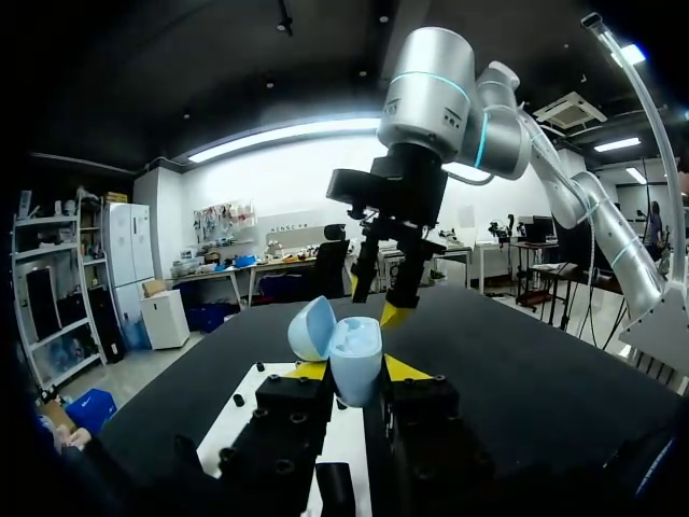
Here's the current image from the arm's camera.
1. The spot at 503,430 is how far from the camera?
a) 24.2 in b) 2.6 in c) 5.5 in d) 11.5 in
c
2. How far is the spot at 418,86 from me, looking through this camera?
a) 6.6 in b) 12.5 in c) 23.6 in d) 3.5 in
a
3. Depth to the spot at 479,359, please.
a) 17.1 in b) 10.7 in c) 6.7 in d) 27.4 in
b
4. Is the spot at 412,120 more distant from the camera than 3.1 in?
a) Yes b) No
a
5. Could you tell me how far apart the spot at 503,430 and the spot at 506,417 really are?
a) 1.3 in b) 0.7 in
b
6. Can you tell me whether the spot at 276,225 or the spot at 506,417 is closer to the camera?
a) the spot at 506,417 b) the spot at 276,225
a
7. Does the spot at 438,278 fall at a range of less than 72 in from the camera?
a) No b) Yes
a
